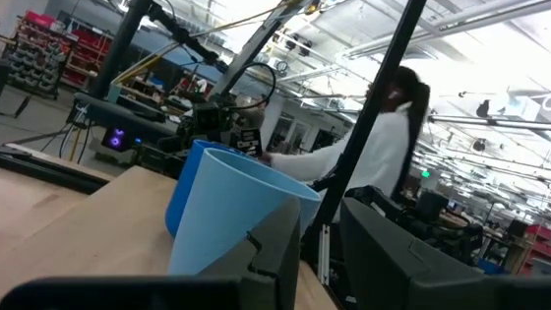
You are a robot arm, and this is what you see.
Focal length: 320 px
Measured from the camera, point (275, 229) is 7.9 centimeters away.
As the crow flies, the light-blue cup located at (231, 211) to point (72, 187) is 62.1 centimeters.
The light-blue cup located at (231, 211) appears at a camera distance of 15.1 centimeters.
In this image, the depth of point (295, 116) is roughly 492.3 centimeters.
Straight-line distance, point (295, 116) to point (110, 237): 475.7 centimeters.
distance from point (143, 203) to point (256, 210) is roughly 21.7 centimeters
